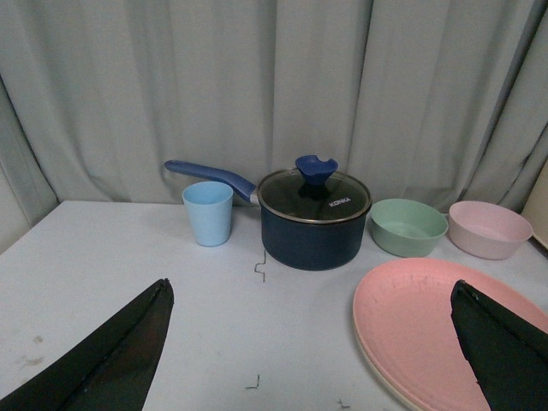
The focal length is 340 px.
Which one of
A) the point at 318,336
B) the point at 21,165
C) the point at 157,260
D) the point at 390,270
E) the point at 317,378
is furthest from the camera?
the point at 21,165

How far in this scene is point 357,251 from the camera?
20.64 inches

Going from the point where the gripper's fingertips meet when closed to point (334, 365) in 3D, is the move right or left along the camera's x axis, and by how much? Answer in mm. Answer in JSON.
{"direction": "right", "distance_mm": 56}

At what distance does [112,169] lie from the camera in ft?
1.990

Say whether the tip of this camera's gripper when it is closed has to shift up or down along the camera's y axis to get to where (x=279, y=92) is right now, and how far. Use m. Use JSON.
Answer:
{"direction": "up", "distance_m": 0.197}

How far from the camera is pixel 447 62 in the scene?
0.488 metres

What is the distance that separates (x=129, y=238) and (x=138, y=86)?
239 mm

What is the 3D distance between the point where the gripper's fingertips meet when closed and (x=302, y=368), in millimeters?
298

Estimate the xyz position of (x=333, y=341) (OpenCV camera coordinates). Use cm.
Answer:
(6.8, 14.9, 39.0)

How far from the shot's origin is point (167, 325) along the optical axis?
0.098 meters

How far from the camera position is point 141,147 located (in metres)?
0.565

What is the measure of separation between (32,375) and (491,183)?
709mm

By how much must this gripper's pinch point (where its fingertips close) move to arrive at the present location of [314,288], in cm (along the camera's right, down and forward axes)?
(4.7, 8.5, 36.4)

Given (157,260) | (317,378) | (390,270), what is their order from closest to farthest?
(317,378) → (390,270) → (157,260)

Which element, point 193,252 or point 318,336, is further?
point 193,252

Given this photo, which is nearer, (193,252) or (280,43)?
(280,43)

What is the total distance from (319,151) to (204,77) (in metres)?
0.214

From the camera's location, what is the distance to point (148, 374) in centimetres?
8.7

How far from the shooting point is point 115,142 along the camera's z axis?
0.558 m

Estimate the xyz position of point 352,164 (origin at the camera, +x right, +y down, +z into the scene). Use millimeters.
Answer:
(133, -77, 576)

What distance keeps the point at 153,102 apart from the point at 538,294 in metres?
0.622

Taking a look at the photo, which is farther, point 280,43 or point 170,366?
point 280,43

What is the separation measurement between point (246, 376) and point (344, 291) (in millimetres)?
176

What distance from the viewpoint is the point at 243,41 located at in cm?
47.3

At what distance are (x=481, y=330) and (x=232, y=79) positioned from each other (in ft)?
1.587

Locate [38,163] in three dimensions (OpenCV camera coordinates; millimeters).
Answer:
(-414, -84, 597)

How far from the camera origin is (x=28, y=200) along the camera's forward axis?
1.890 feet
